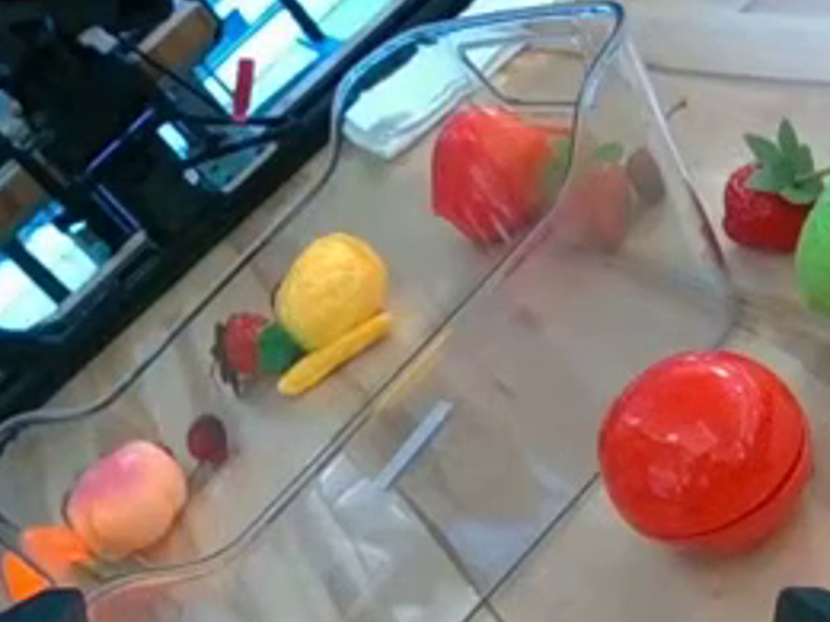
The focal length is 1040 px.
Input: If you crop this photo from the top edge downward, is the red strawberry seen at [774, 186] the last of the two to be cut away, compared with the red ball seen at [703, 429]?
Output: No
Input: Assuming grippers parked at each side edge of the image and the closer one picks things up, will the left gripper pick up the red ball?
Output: No
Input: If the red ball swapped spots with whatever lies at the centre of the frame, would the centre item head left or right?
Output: Right
